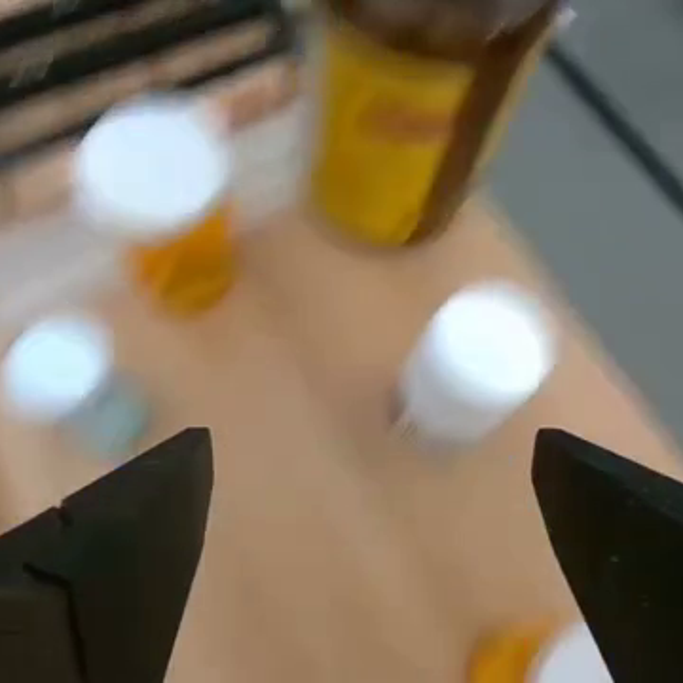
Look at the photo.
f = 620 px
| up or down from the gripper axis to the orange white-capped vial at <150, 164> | Up. |
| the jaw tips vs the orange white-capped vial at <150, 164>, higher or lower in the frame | Lower. |
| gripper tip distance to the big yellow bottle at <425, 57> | 4.1in. |
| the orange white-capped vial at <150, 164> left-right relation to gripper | Left. |
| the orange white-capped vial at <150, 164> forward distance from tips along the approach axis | 3.6in. |
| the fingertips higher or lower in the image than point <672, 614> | Higher. |
